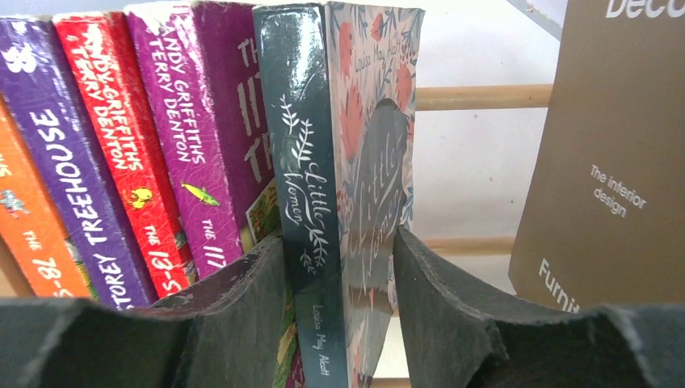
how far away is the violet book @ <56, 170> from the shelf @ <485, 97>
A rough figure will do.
22 cm
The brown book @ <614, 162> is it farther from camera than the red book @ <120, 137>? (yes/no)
yes
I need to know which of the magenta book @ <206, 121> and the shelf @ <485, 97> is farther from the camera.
the shelf
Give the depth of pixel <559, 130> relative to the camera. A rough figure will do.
20 cm
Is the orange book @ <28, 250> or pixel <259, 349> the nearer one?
pixel <259, 349>
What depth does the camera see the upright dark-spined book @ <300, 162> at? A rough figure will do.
11 cm
